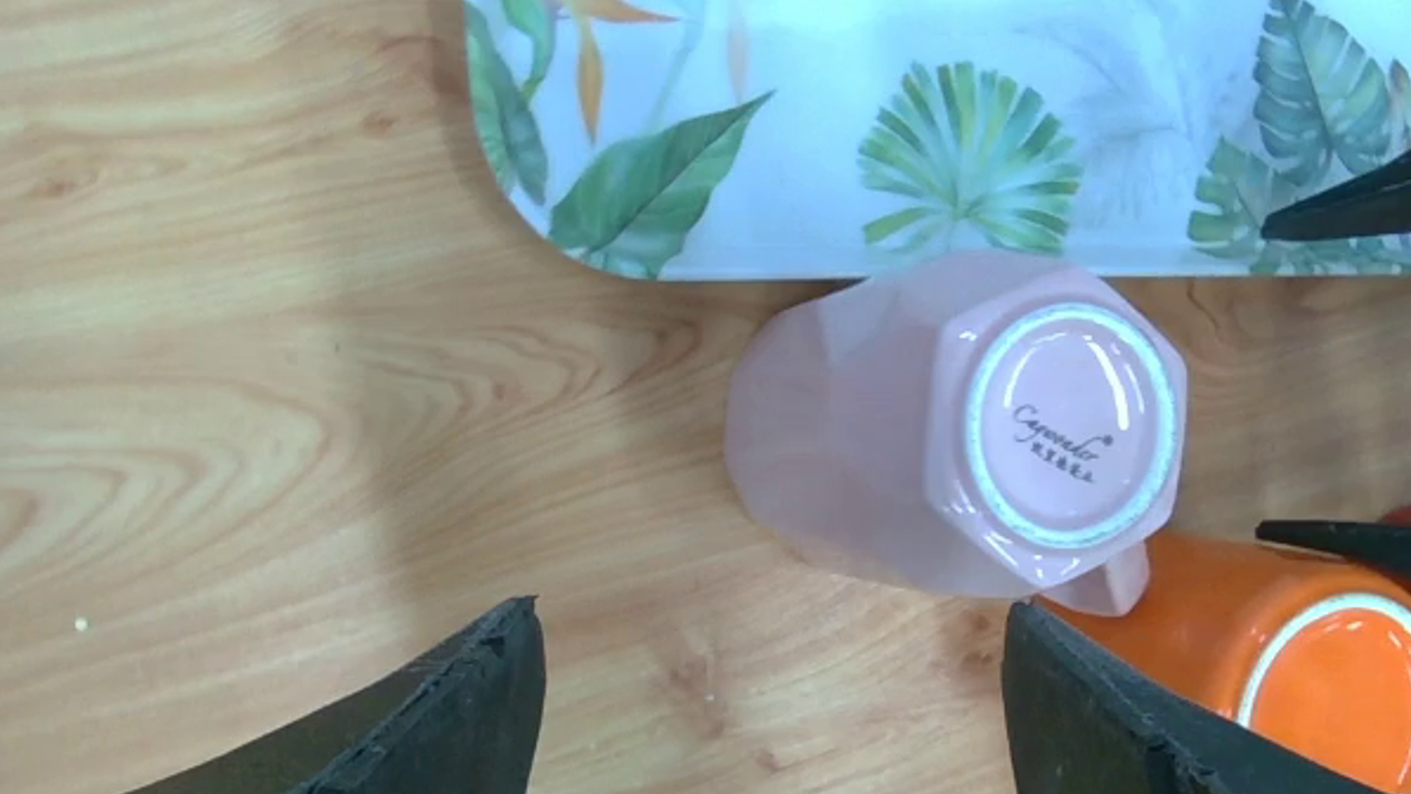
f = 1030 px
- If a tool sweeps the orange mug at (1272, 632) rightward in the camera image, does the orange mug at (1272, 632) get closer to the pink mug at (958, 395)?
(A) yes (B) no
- (B)
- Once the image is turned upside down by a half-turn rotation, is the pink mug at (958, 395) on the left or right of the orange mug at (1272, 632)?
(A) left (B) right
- (B)
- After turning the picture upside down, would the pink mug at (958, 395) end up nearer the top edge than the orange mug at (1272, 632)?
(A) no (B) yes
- (A)
